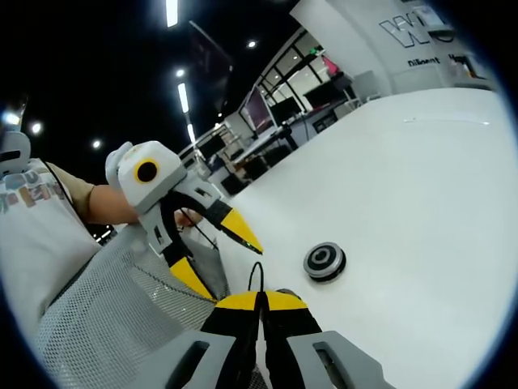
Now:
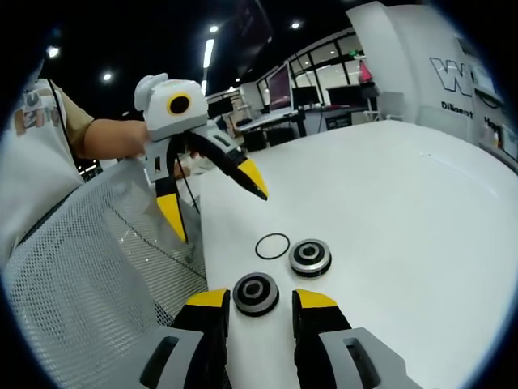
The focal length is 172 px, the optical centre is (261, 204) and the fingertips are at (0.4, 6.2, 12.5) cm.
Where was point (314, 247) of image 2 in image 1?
[325, 250]
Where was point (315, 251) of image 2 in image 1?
[326, 254]
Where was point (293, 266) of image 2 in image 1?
[309, 273]
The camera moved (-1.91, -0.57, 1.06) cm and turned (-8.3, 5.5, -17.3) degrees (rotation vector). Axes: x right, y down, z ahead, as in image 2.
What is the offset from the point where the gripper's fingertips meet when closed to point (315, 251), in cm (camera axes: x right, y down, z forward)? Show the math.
Match in image 1: (326, 254)
Lens distortion: small
Without the rotation = (326, 254) rotated by (8.3, -5.5, 17.3) degrees = (293, 241)
Parallax in x = 293 − 315 = -22 px
Pixels from centre = 293 − 261 = 32 px
Depth = (focal length × move right − pixels from centre × move ahead) / parallax = (172 × (-1.91) − 32 × 1.06) / (-22) = (-328.52 − 33.92) / (-22) = -362.44 / (-22) = 16.5 cm
Right of the camera ≈ 5.5 cm
Down from the camera ≈ 4.8 cm
From the fingertips = (right, down, depth) − fingertips = (5.5, 4.8, 16.5) − (0.4, 6.2, 12.5) = (5.1, -1.4, 4.0) cm
Would the fingertips close on that exact spot? no
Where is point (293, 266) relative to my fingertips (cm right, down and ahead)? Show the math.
Match in image 1: (309, 273)
Lens distortion: small
Without the rotation = (309, 273) rotated by (8.3, -5.5, 17.3) degrees = (272, 253)
Parallax in x = 272 − 293 = -21 px
Pixels from centre = 272 − 261 = 11 px
Depth = (focal length × move right − pixels from centre × move ahead) / parallax = (172 × (-1.91) − 11 × 1.06) / (-21) = (-328.52 − 11.66) / (-21) = -340.18 / (-21) = 16.2 cm
Right of the camera ≈ 3.2 cm
Down from the camera ≈ 6.2 cm
From the fingertips = (right, down, depth) − fingertips = (3.2, 6.2, 16.2) − (0.4, 6.2, 12.5) = (2.8, 0.0, 3.7) cm
Would the fingertips close on that exact spot? no
